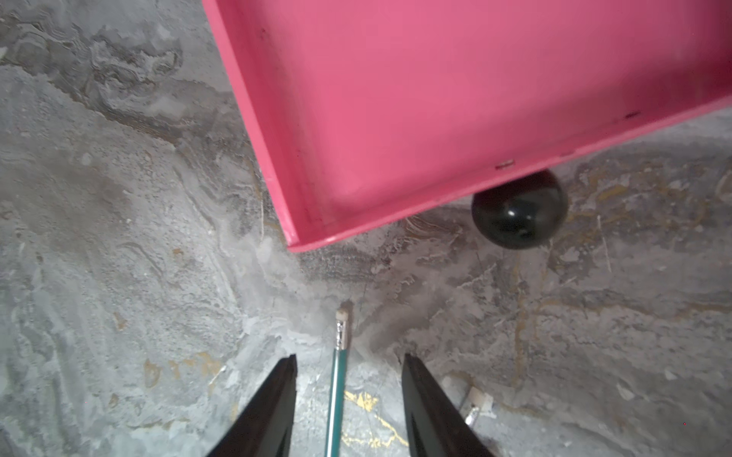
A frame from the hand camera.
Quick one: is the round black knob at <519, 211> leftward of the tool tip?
no
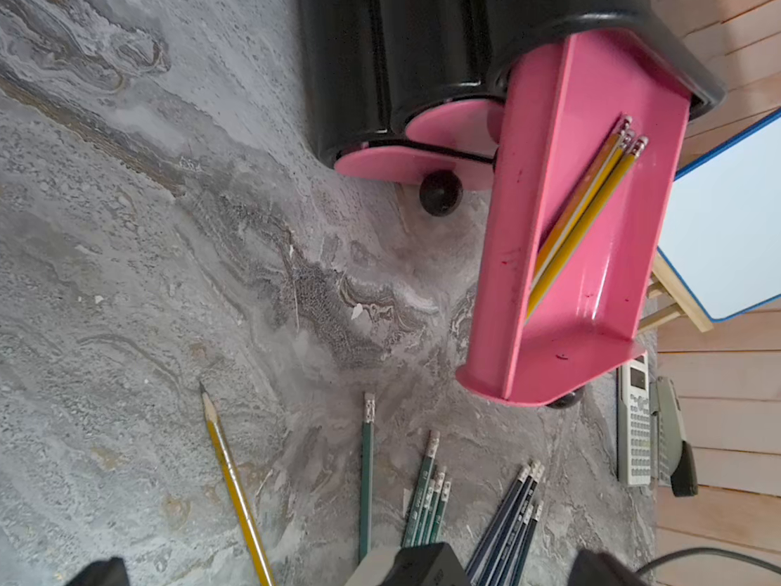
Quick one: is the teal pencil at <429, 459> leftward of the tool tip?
no
